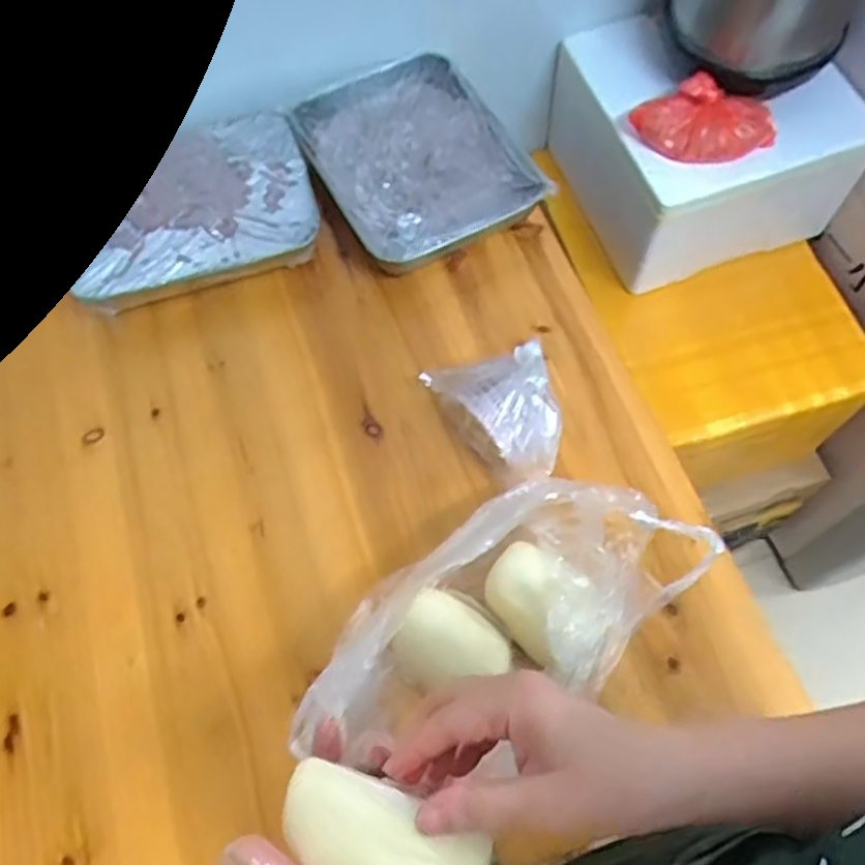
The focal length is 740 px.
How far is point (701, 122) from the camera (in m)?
0.723
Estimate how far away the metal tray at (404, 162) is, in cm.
77.9
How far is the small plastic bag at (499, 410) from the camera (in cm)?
63.7
